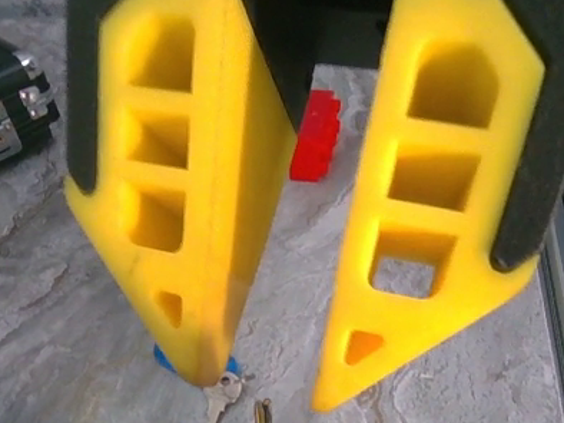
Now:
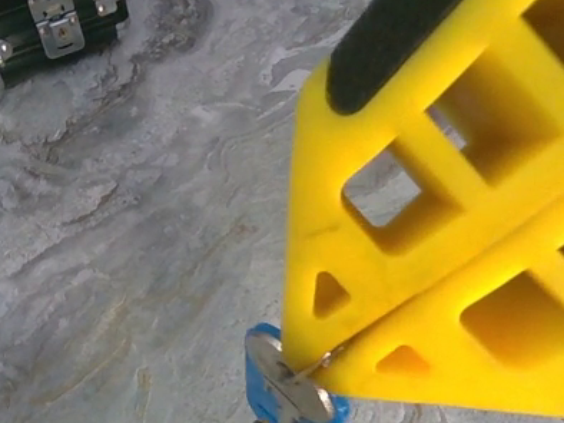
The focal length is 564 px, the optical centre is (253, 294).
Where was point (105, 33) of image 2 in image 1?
[40, 134]
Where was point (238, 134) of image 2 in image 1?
hidden
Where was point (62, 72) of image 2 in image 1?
[4, 174]
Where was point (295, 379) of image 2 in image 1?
moved
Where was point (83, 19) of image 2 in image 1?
[18, 124]
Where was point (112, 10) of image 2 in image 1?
[43, 113]
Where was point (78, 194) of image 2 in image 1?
[31, 280]
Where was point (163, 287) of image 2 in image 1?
[123, 350]
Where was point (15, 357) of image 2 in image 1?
out of view
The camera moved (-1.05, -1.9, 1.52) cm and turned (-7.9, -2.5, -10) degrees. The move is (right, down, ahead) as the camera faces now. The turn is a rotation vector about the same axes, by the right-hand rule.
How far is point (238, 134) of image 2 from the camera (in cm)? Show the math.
Match in image 1: hidden, so can't triangulate
Depth ≈ 34.5 cm
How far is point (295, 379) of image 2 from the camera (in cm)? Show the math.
Match in image 1: it moved, so can't triangulate
Depth ≈ 7.5 cm
